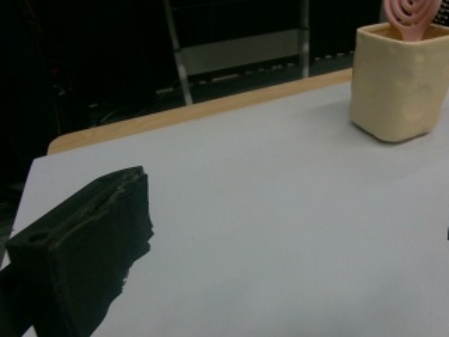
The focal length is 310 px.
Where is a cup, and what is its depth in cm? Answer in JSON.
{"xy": [403, 69], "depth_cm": 28.3}
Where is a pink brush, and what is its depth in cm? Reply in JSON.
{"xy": [411, 14], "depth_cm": 31.4}
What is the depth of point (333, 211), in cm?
25.9
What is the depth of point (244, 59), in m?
1.770
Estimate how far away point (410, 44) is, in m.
0.269
